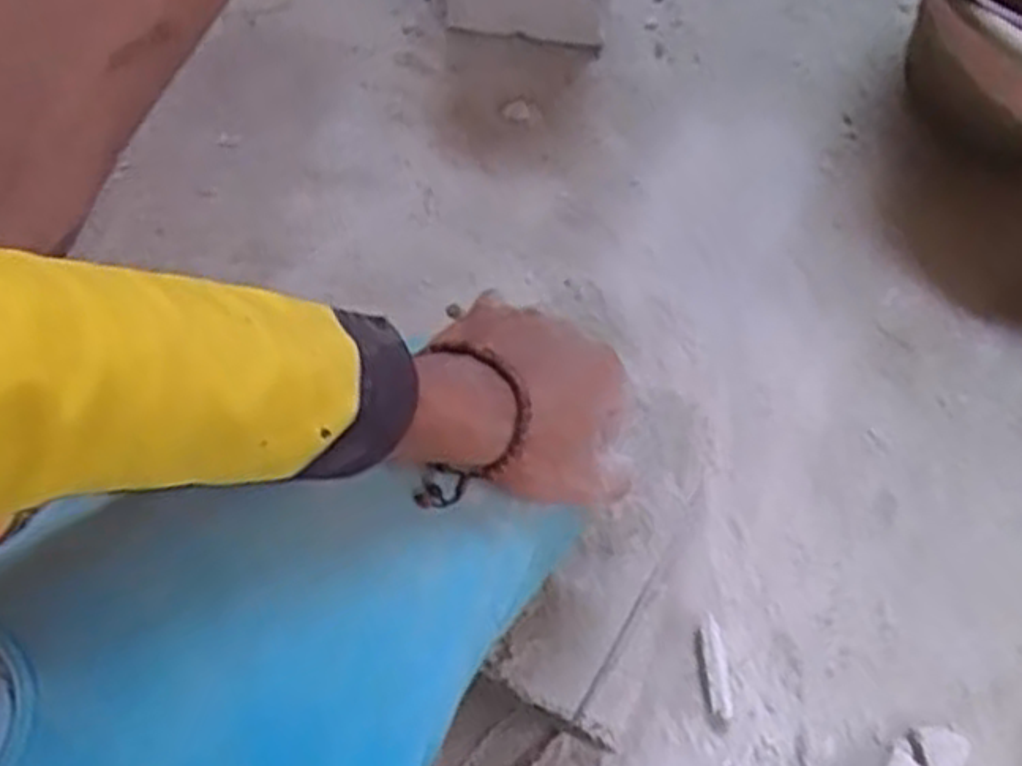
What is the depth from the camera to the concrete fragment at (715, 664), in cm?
68.6
